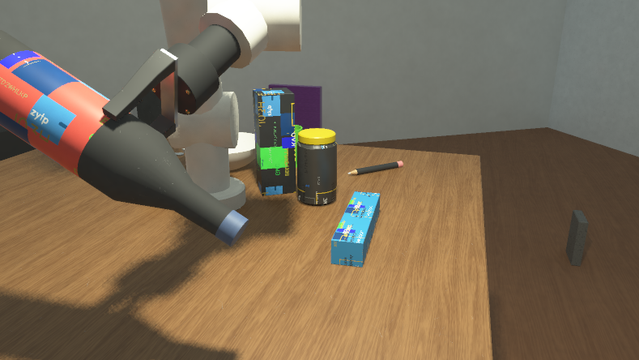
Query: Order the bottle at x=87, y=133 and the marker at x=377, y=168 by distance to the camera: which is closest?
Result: bottle
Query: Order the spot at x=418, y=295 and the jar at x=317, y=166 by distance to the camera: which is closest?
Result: spot at x=418, y=295
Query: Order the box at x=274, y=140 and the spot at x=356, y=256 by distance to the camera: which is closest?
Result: spot at x=356, y=256
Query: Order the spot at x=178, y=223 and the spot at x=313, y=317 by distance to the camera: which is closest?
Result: spot at x=313, y=317
